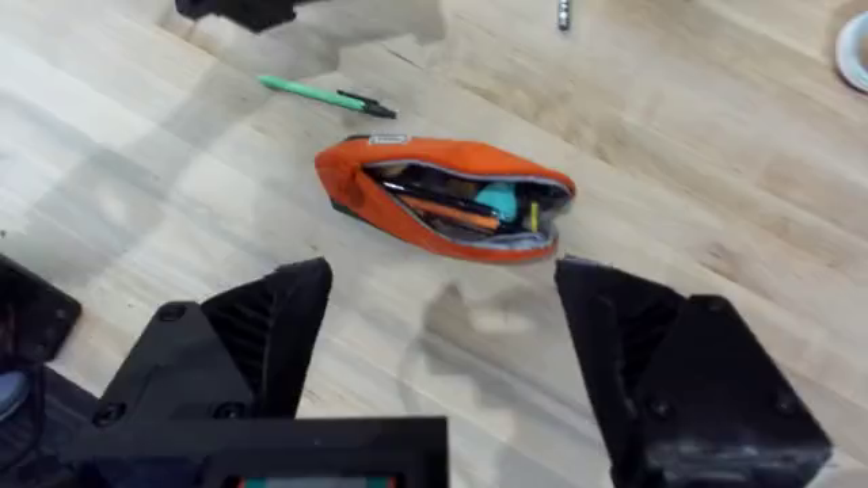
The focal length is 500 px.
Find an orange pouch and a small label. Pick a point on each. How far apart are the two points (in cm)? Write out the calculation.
Orange pouch: at (404, 182), depth ≈ 45.9 cm
Small label: at (381, 140), depth ≈ 42.3 cm
Difference in the image plane ≈ 3.6 cm
Depth difference = 45.9 - 42.3 = 3.6 cm
Straight-line distance = sqrt(difference in the image plane^2 + depth difference^2) = sqrt(3.6^2 + 3.6^2) = 5.1 cm
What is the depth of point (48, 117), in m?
0.525
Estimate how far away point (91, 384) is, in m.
0.499
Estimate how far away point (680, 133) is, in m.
0.477
